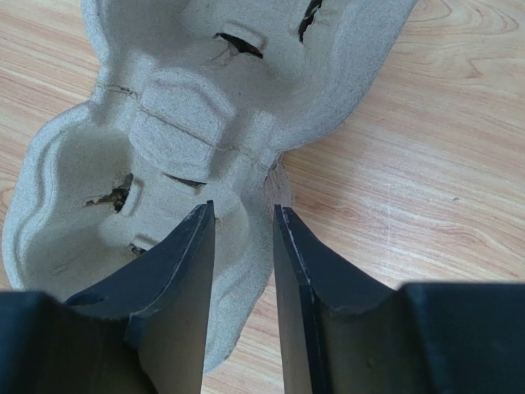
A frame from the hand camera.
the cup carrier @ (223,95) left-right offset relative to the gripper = Left 0.6 centimetres.
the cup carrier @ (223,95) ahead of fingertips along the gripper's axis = 3.1 centimetres.
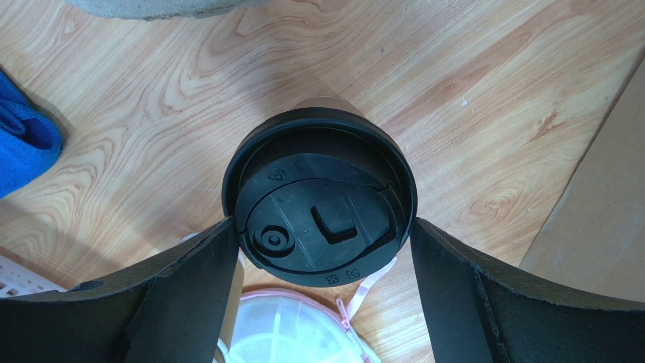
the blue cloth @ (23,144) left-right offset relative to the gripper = Left 19.5 centimetres.
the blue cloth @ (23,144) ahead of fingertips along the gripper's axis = 7.0 centimetres.
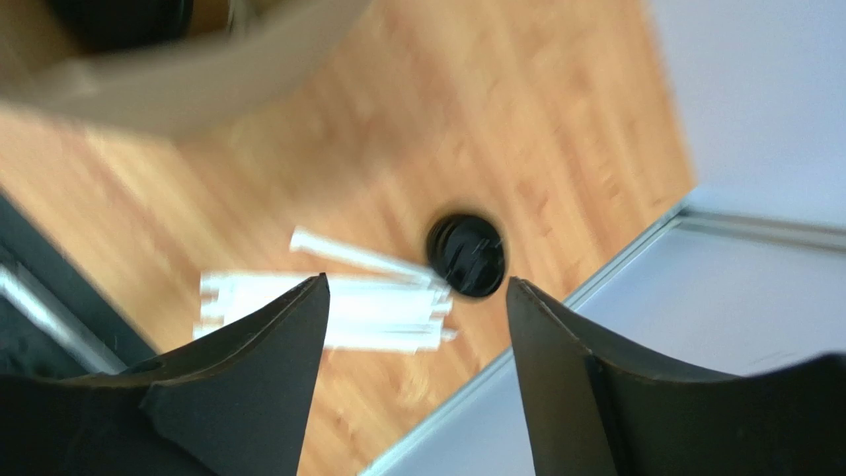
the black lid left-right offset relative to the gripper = Right 5.2 centimetres.
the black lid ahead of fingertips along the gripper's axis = 19.9 centimetres.
